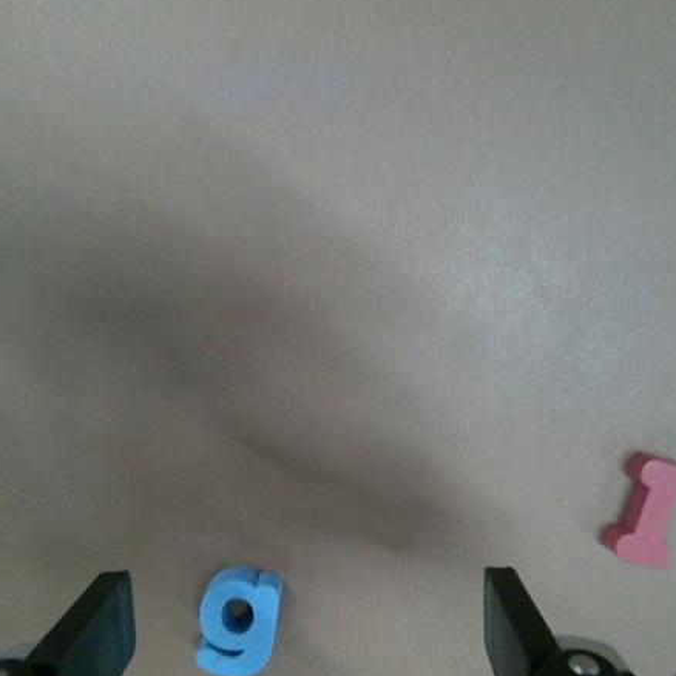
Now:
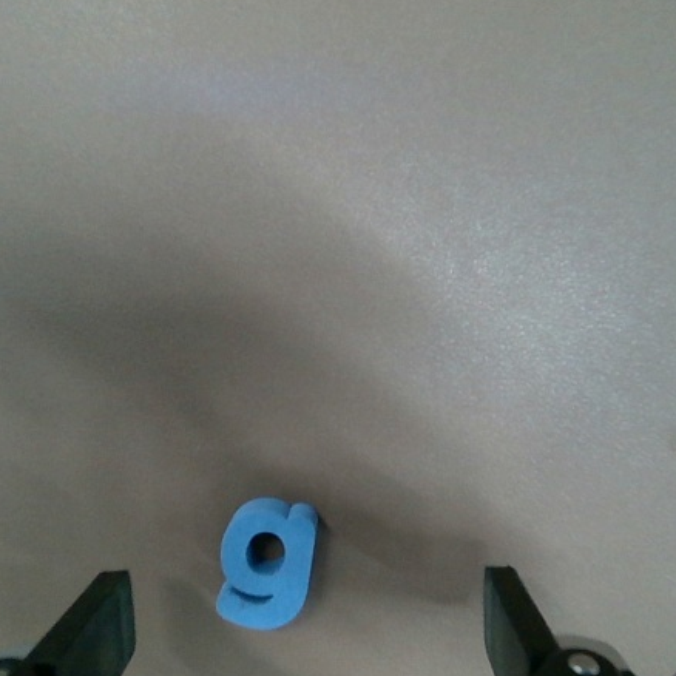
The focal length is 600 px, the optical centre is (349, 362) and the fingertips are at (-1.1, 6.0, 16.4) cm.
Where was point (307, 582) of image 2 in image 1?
[273, 640]
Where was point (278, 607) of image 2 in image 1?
[248, 660]
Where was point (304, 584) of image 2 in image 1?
[270, 641]
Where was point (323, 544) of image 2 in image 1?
[286, 606]
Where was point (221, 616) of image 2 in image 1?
[200, 666]
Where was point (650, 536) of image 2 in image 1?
[563, 598]
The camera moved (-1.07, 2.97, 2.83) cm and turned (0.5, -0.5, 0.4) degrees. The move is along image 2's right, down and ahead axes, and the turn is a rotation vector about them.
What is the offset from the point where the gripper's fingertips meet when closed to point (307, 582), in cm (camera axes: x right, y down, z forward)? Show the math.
In image 1: (273, 640)
Lens distortion: small
With the camera's turn undone = (273, 640) rotated by (-0.5, 0.5, -0.4) degrees = (280, 647)
Shift in y = 647 - 582 = 65 px
Pixels from centre = 647 - 362 = 285 px
Depth = (focal length * move down - pixels from centre * move ahead) / shift = (600 * 2.97 - 285 * 2.83) / 65 = (1782 - 806.55) / 65 = 975.45 / 65 = 15.0 cm
Right of the camera = (x - centre x) * depth / focal length = (307 - 349) * 15.0 / 600 = -1.1 cm
Down from the camera = (y - centre y) * depth / focal length = (582 - 362) * 15.0 / 600 = 5.5 cm
Offset = (right, down, depth) - fingertips = (-1.1, 5.5, 15.0) - (-1.1, 6.0, 16.4) = (0.0, -0.5, -1.4) cm
If I closed now, would that point be between the fingertips? yes
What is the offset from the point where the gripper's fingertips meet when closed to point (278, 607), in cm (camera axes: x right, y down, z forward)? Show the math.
In image 1: (248, 660)
Lens distortion: small
With the camera's turn undone = (248, 660) rotated by (-0.5, 0.5, -0.4) degrees = (255, 667)
Shift in y = 667 - 607 = 60 px
Pixels from centre = 667 - 362 = 305 px
Depth = (focal length * move down - pixels from centre * move ahead) / shift = (600 * 2.97 - 305 * 2.83) / 60 = (1782 - 863.15) / 60 = 918.85 / 60 = 15.3 cm
Right of the camera = (x - centre x) * depth / focal length = (278 - 349) * 15.3 / 600 = -1.8 cm
Down from the camera = (y - centre y) * depth / focal length = (607 - 362) * 15.3 / 600 = 6.2 cm
Offset = (right, down, depth) - fingertips = (-1.8, 6.2, 15.3) - (-1.1, 6.0, 16.4) = (-0.7, 0.2, -1.1) cm
If I closed now, would that point be between the fingertips? yes
